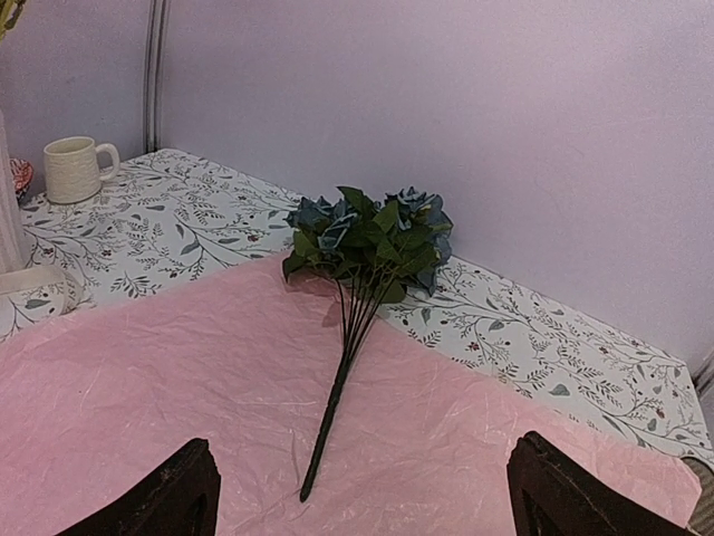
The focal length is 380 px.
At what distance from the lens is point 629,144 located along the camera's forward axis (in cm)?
39.7

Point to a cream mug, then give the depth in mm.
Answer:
(76, 168), 461 mm

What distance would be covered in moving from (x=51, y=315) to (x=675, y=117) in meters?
0.782

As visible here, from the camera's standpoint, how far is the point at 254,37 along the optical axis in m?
0.552

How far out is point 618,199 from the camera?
0.434 metres

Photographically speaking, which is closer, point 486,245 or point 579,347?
point 579,347

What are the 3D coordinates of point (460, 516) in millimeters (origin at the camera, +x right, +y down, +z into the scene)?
(78, 193, 242)

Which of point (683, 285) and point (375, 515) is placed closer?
point (375, 515)

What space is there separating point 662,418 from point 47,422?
2.181 feet

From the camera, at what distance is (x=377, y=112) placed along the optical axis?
53.3 centimetres

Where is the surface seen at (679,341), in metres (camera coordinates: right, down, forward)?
(0.531, 0.124, 0.462)

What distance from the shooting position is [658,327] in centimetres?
47.3

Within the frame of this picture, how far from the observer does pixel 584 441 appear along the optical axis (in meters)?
0.307

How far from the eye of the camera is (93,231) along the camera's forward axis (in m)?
0.440

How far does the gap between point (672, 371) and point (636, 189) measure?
29.5 centimetres

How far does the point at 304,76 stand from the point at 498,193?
352 millimetres

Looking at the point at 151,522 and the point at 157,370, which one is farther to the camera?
the point at 157,370

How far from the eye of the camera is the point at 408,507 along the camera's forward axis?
24.4 cm
